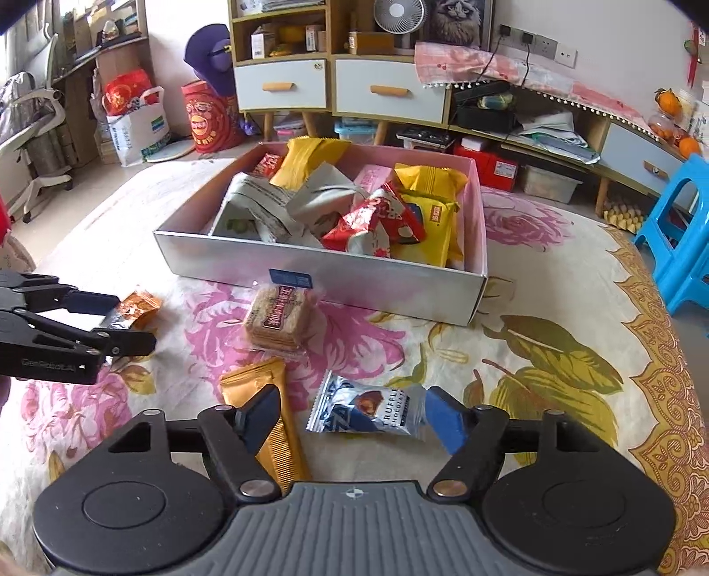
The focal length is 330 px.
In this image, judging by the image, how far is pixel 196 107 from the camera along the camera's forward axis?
3.586 ft

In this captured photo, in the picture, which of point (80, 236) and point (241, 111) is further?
point (241, 111)

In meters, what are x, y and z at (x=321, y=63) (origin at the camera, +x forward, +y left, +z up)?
(0.850, 0.115, 0.821)

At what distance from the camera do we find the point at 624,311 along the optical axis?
23.1 cm

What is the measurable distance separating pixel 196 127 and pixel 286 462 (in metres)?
1.528

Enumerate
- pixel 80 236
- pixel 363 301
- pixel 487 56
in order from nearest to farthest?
pixel 363 301 < pixel 80 236 < pixel 487 56

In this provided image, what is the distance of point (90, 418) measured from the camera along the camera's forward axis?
6.55 inches

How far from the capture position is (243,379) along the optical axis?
0.184 meters

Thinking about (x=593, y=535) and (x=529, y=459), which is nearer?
(x=593, y=535)

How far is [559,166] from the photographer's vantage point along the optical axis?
88.6 cm

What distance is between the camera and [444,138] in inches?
37.99

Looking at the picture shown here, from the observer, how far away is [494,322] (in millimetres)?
223

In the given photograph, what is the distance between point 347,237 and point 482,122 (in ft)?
3.128

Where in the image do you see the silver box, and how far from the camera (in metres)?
(248, 262), 0.222 metres

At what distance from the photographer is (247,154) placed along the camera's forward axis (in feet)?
1.082

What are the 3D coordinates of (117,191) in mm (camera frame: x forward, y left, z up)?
(395, 379, 193)

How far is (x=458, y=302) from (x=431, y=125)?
97.0cm

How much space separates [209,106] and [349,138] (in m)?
0.644
